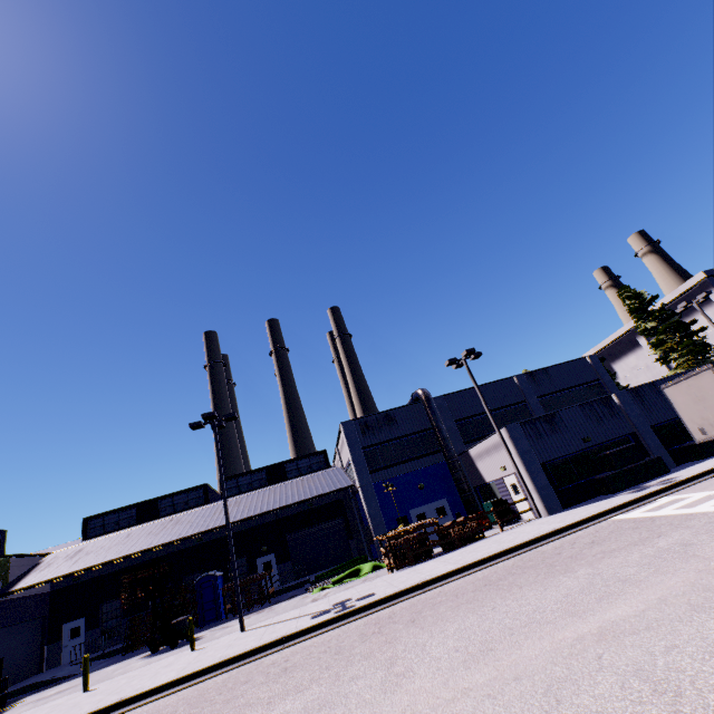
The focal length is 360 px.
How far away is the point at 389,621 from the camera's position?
10484mm

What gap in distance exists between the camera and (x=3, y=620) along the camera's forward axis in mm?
23156

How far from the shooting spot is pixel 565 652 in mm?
5605

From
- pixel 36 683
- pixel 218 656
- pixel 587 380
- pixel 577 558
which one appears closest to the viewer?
pixel 577 558

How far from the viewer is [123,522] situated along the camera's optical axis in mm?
32844

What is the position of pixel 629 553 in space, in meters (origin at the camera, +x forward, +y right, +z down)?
(9.23, 7.05, 5.09)

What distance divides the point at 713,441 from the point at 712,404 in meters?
8.09

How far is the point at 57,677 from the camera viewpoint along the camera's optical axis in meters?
21.0

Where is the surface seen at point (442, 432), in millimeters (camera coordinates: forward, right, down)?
(27578, 6593, 5817)

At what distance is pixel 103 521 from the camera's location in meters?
32.7

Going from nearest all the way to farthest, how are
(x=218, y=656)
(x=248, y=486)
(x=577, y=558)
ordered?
(x=577, y=558) → (x=218, y=656) → (x=248, y=486)

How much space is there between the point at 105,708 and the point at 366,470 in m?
18.1

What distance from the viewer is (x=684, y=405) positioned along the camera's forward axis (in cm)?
1639

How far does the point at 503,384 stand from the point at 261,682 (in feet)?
91.1

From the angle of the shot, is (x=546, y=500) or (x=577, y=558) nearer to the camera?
(x=577, y=558)

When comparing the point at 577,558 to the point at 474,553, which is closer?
the point at 577,558

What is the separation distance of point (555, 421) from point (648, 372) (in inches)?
1545

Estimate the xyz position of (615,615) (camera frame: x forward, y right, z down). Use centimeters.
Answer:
(624, 451, 451)

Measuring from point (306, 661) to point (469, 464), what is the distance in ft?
64.6

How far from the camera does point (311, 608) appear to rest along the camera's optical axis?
50.5 feet

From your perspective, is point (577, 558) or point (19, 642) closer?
point (577, 558)

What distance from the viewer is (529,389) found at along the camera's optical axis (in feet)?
102

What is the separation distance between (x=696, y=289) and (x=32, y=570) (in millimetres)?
68496
